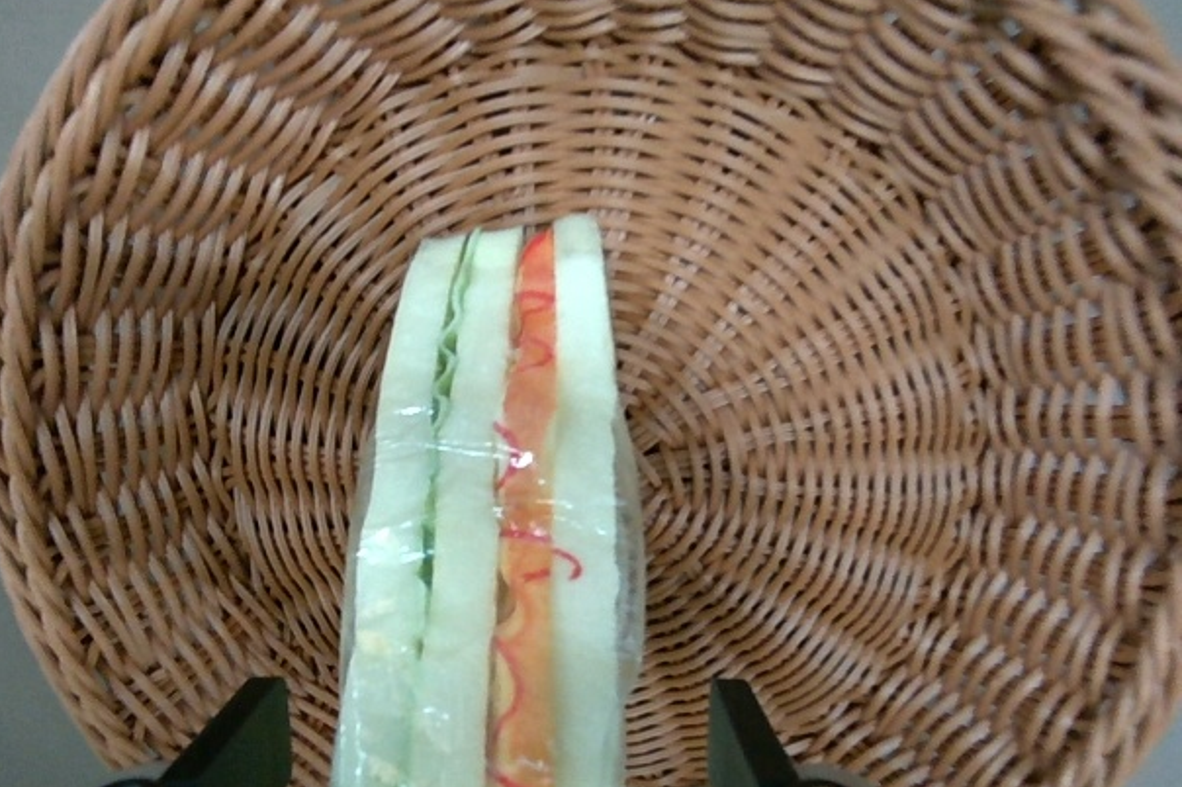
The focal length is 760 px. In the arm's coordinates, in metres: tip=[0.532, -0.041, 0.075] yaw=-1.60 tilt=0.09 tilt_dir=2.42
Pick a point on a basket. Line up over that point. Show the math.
Basket: at (883, 198)
Going straight down, the gripper lands at: (504, 695)
Offset right in the picture: about 0.093 m
Offset up in the picture: about 0.106 m
Picture right, in the arm's axes = (cos(yaw), sin(yaw)) = (cos(-1.60), sin(-1.60)) = (-0.029, -1.000)
Picture up, in the arm's axes = (-sin(yaw), cos(yaw)) = (1.000, -0.029)
Move = offset right * picture right + offset up * picture up = 0.093 * (-0.029, -1.000) + 0.106 * (1.000, -0.029) = (0.103, -0.096) m
Target = tip + move = (0.532, -0.041) + (0.103, -0.096) = (0.635, -0.137) m
Distance to move = sqrt(0.103^2 + (-0.096)^2) = 0.141 m
Lined up before moving (within 0.02 m)? 0.141 >= 0.02, so no
